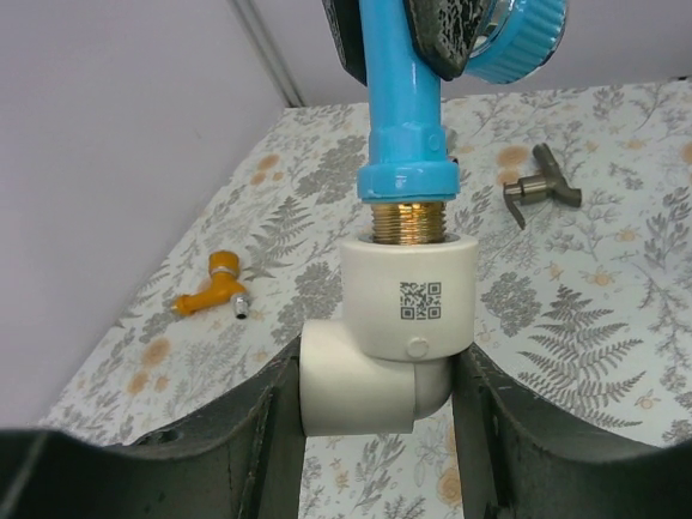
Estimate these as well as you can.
Input: Which should you avoid if you want the smaller object, the QR code at 419,300 or the white elbow fitting at 374,364?
Output: The white elbow fitting.
Input: Could the robot's hand less easily wrap fully around the white elbow fitting at 374,364 than around the QR code at 419,300?
Output: Yes.
